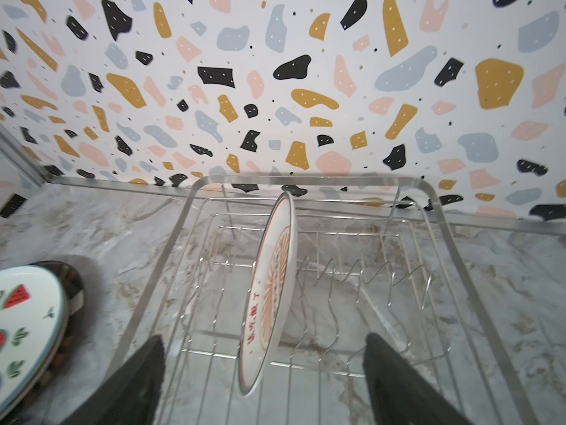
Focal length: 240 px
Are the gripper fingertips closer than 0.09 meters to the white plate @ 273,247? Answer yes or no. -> no
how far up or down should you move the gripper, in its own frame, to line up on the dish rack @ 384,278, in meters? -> down by 0.140 meters
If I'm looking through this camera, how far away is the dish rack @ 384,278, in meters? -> 0.335 meters
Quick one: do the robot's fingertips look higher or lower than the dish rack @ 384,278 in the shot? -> lower
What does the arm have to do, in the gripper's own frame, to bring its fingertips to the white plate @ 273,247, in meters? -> right by 0.008 meters; down by 0.068 meters; forward by 0.165 meters
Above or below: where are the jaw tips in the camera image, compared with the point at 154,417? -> above
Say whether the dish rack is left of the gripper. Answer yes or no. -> no
